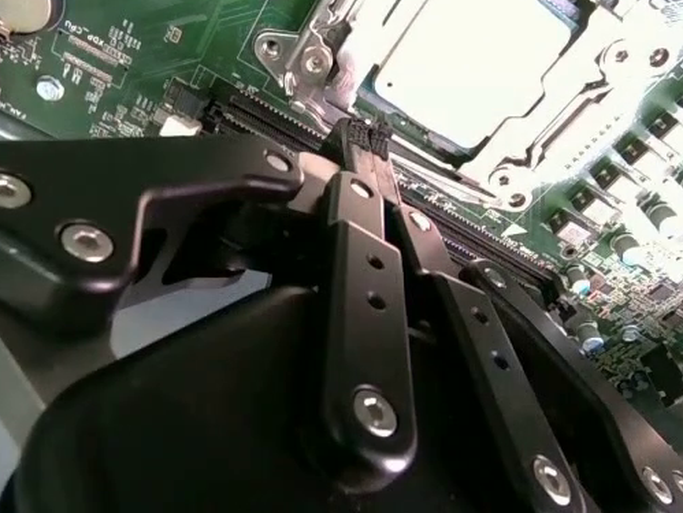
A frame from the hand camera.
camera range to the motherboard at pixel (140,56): 6.2 inches.
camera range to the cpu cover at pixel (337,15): 5.7 inches.
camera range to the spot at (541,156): 6.8 inches.
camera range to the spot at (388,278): 3.9 inches.
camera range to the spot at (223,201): 4.2 inches.
